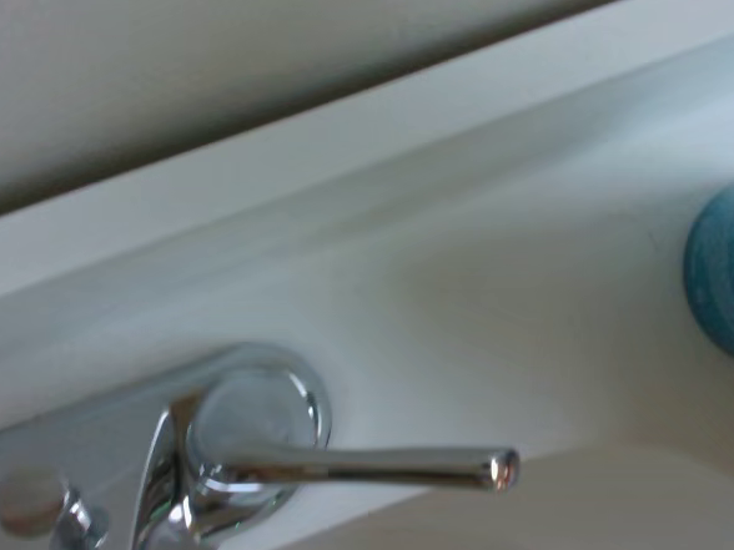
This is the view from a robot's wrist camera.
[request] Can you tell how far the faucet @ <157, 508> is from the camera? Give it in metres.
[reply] 0.206 m
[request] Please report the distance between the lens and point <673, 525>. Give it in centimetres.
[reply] 24.1 cm
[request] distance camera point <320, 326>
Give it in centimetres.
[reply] 24.1 cm
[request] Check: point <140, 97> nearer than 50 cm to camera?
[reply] yes
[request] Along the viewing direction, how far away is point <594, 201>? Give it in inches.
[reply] 9.9 in
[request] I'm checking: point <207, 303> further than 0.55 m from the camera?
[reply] no
